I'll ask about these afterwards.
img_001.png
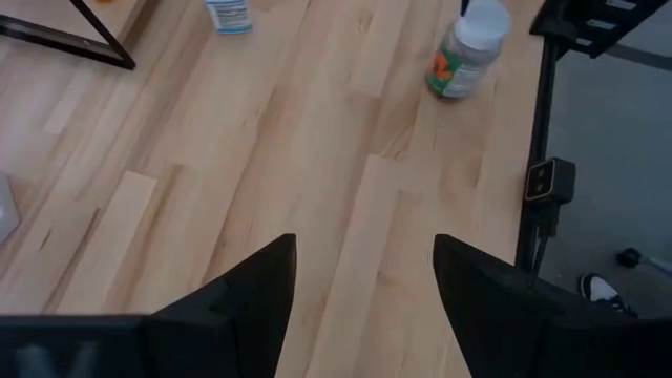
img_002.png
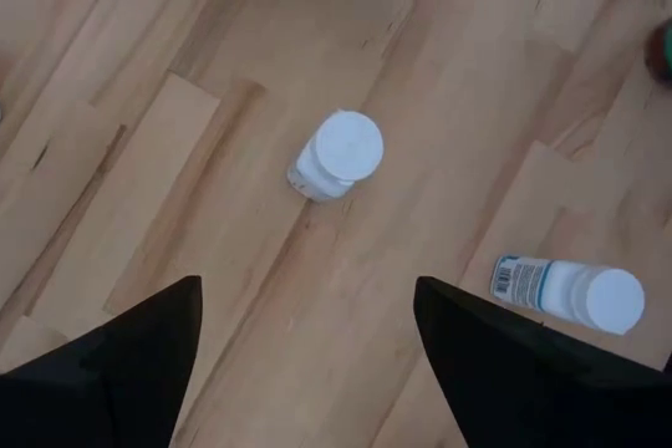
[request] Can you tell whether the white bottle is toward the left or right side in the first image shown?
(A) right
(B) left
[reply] A
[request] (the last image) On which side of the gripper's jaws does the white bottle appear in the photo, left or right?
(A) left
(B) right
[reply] B
